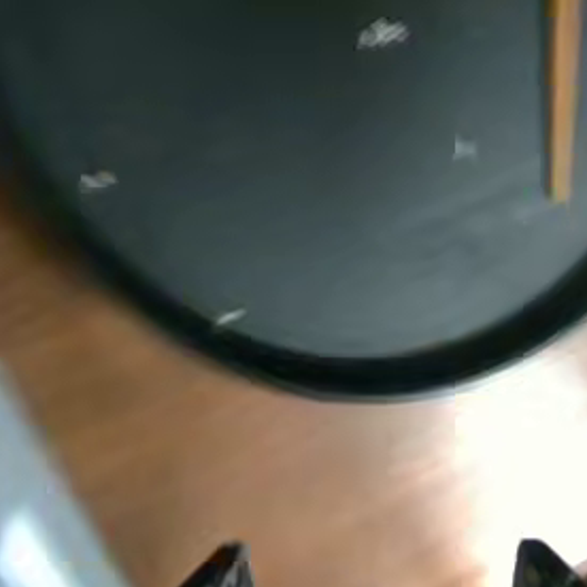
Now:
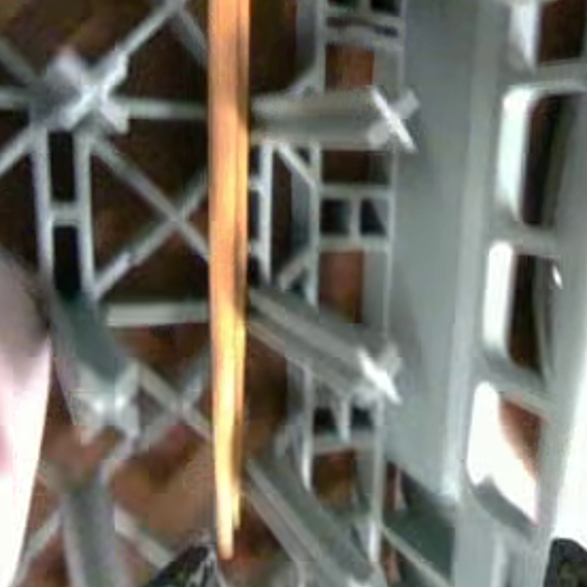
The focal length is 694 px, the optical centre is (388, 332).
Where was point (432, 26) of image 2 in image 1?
out of view
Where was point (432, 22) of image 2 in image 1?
out of view
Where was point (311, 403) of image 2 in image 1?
out of view
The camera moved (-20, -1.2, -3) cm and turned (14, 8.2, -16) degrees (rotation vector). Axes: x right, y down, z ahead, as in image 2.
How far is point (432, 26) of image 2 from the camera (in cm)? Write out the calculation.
In image 1: out of view, so can't triangulate
Estimated depth: about 19.5 cm
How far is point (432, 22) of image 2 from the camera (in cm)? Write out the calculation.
In image 1: out of view, so can't triangulate
Estimated depth: about 19.4 cm
